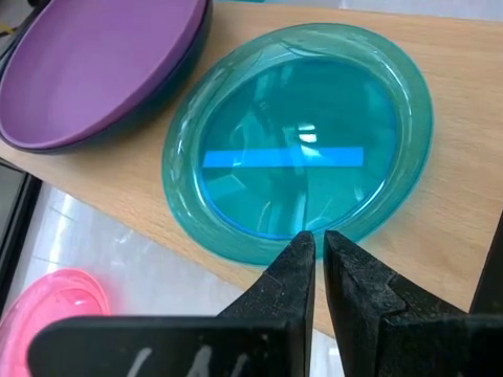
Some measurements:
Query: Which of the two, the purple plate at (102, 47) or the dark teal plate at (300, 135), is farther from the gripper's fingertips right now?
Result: The purple plate
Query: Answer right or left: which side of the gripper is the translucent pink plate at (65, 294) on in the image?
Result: Left
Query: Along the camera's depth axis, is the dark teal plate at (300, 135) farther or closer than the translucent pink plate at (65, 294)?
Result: Closer
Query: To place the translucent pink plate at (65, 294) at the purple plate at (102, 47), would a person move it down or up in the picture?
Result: Up
